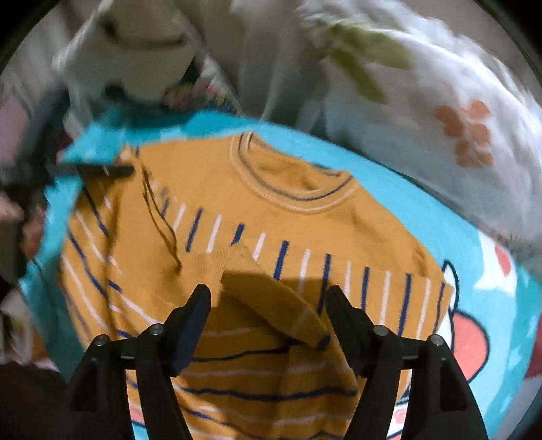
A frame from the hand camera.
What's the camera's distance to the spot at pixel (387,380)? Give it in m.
0.044
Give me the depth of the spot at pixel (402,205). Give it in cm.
20.1
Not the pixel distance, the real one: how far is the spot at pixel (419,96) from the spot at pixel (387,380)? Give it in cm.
22.1
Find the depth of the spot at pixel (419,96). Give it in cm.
12.5
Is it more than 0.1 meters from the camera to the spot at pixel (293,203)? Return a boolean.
true
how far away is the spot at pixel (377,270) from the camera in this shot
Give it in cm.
17.0
